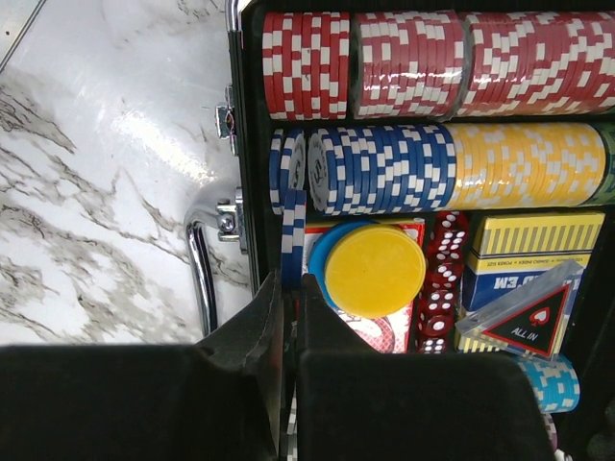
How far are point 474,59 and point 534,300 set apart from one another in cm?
13.4

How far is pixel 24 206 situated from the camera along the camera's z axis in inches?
7.64

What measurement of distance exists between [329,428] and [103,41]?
0.632ft

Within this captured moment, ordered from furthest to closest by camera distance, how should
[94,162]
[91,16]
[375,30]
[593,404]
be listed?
[593,404] > [94,162] > [91,16] > [375,30]

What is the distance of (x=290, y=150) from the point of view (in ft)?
0.50

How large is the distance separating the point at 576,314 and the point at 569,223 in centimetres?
6.5

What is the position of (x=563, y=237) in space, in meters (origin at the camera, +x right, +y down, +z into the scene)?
(0.134, 0.001, 0.197)

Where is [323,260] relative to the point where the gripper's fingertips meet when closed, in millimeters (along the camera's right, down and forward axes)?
(13, -6, 34)

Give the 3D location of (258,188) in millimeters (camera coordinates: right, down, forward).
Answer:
(-22, -20, 161)

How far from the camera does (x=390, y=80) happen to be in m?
0.14

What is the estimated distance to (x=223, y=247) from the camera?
0.702ft

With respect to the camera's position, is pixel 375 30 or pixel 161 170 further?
pixel 161 170

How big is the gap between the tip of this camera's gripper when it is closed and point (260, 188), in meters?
0.04

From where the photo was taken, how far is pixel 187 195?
0.20 m

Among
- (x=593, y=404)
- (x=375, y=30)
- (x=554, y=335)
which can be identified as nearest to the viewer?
(x=375, y=30)

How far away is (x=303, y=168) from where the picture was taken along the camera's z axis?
0.18 metres

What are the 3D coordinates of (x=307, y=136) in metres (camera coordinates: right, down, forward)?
(-0.001, -0.045, 0.172)

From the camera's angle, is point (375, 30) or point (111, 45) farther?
point (111, 45)

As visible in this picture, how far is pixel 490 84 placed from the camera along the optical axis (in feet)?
0.46

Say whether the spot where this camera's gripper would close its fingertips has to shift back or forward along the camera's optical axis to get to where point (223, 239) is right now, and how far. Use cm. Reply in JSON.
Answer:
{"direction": "forward", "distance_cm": 2.8}

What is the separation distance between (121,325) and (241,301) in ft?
0.25

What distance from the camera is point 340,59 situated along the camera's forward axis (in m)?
0.13

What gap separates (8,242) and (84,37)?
11.8 centimetres

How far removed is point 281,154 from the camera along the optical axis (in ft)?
0.51

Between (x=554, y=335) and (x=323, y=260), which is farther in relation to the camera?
(x=554, y=335)

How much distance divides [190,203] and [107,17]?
9.0 centimetres

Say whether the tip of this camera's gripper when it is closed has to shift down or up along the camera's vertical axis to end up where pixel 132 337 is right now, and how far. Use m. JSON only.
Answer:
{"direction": "down", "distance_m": 0.046}
